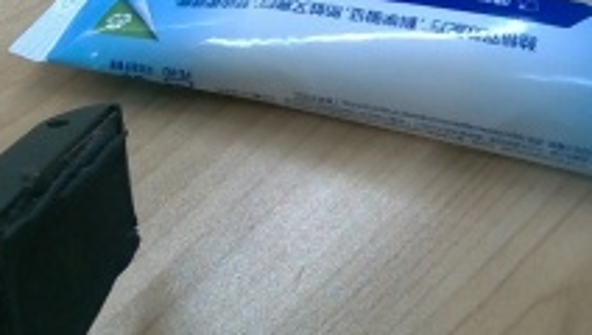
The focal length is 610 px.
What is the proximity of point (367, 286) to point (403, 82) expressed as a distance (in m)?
0.043

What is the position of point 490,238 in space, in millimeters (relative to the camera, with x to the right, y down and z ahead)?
(43, 16, 132)

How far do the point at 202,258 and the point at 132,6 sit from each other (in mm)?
61

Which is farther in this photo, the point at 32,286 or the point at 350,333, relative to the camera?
the point at 350,333

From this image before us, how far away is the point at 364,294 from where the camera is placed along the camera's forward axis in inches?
4.90

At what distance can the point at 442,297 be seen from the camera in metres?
0.125

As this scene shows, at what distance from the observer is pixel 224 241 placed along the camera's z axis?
0.129 meters

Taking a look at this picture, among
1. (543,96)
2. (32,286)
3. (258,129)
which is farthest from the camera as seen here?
(258,129)

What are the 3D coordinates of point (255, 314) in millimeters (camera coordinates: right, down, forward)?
(-8, 29, 121)

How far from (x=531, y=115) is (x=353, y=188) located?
1.64 inches

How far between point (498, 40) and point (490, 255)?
0.046m

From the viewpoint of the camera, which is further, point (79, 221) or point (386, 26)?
point (386, 26)

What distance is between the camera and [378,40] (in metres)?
0.124

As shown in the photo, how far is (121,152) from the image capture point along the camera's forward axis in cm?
9.5

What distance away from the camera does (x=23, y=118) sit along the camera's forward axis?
141 millimetres

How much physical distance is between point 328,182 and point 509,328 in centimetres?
4.9

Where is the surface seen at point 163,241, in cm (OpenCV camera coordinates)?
(-2.7, 1.5, 12.8)

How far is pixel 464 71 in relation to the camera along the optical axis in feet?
0.397

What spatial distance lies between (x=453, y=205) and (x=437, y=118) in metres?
0.022

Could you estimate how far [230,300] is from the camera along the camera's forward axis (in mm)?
122

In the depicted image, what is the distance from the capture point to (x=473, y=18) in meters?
0.123

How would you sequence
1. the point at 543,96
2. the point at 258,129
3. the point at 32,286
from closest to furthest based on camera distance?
the point at 32,286
the point at 543,96
the point at 258,129
